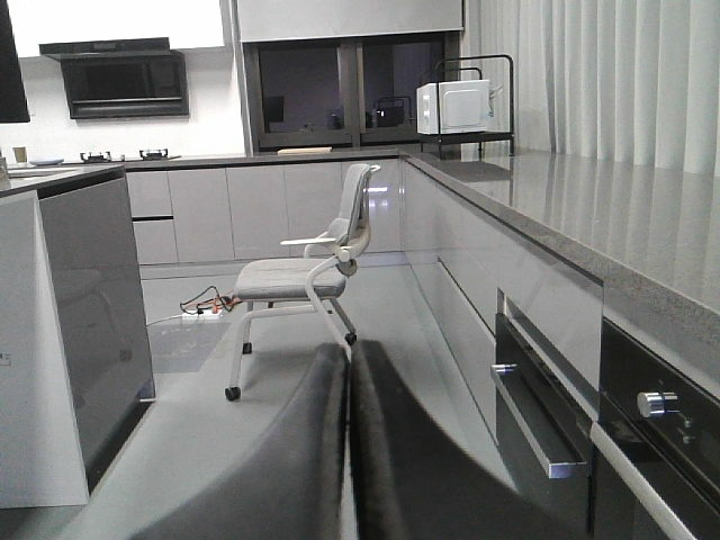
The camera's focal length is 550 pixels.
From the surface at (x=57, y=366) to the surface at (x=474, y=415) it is 130 centimetres.
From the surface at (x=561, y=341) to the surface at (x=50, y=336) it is 127 centimetres.
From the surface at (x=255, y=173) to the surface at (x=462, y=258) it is 222 centimetres.
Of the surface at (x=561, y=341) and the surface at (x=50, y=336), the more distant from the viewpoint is the surface at (x=50, y=336).
